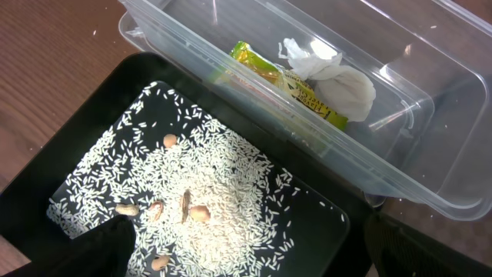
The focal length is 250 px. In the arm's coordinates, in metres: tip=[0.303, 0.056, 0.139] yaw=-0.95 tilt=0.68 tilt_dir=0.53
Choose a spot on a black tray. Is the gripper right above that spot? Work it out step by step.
Black tray: at (28, 229)
Spot straight below the gripper: (235, 207)
Gap right in the picture ~ -0.175 m
Gap up in the picture ~ -0.018 m
Picture right, in the arm's axes = (cos(yaw), sin(yaw)) = (cos(-0.95), sin(-0.95)) = (0.582, -0.813)
Picture up, in the arm's axes = (-sin(yaw), cos(yaw)) = (0.813, 0.582)
Move = gap right * picture right + gap up * picture up = -0.175 * (0.582, -0.813) + (-0.018) * (0.813, 0.582) = (-0.116, 0.132) m
New position = tip + move = (0.303, 0.056) + (-0.116, 0.132) = (0.187, 0.188) m
Distance to move = sqrt((-0.116)**2 + 0.132**2) = 0.176 m
Lined up (within 0.02 m)? 0.176 >= 0.02, so no
